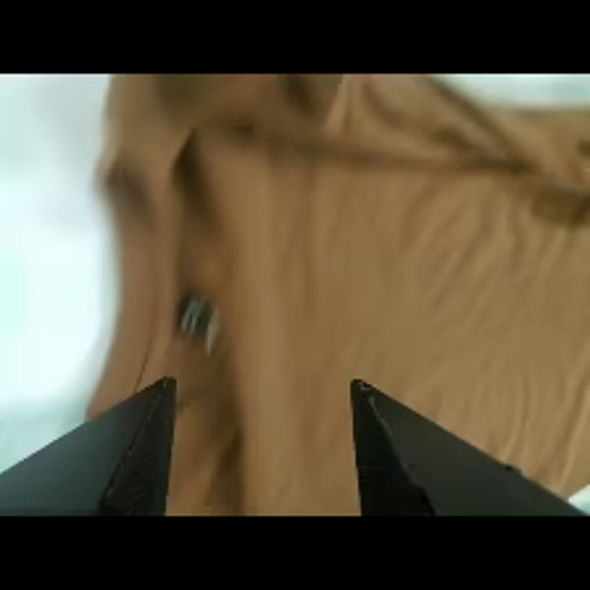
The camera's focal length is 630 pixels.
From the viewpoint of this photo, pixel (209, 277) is 33.8 centimeters away.
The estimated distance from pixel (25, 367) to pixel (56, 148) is 10.3 centimeters.
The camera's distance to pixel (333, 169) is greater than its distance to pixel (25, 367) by 6.8 centimeters.
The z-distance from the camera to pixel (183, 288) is 33.2 centimeters.
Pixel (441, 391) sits 44.0 centimeters from the camera.
